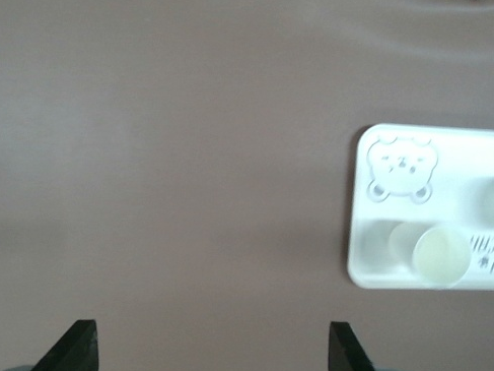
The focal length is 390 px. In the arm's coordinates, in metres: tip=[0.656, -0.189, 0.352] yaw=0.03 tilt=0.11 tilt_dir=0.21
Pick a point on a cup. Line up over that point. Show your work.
Cup: at (435, 252)
Spot straight below the gripper: (200, 223)
Offset right in the image ≈ 0.286 m
Offset up in the image ≈ -0.039 m
Image right, in the arm's axes = (cos(yaw), sin(yaw)) = (cos(0.03), sin(0.03)) = (1.000, 0.030)
Image up, in the arm's axes = (-sin(yaw), cos(yaw)) = (-0.030, 1.000)
Move = offset right · image right + offset up · image up = 0.286 · (1.000, 0.030) + (-0.039) · (-0.030, 1.000) = (0.287, -0.030) m
Target = tip + move = (0.656, -0.189) + (0.287, -0.030) = (0.943, -0.219) m
Distance to move = √(0.287² + (-0.030)²) = 0.289 m
Lined up before moving (within 0.02 m)? 0.289 ≥ 0.02, so no
